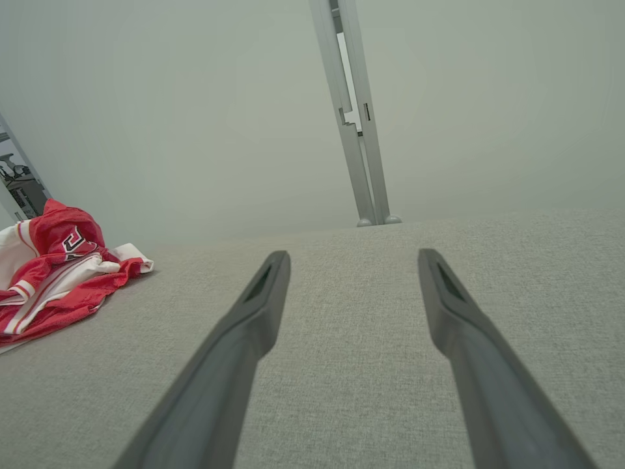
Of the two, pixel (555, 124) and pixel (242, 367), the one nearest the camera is pixel (242, 367).
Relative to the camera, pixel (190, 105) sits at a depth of 0.770 meters.
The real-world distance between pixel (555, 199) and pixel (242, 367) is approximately 0.749 meters.
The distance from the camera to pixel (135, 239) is 1.049 meters.
